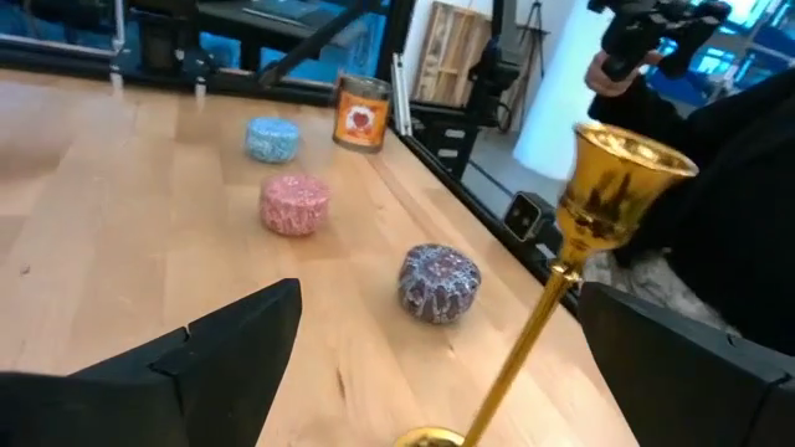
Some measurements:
Query: is the gold candle stick holder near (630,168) left of the jaws
Result: nope
Query: Say whether I should move up or down, in my camera's view, to point at the gold candle stick holder. Tell me briefly.
Result: Move up in the image.
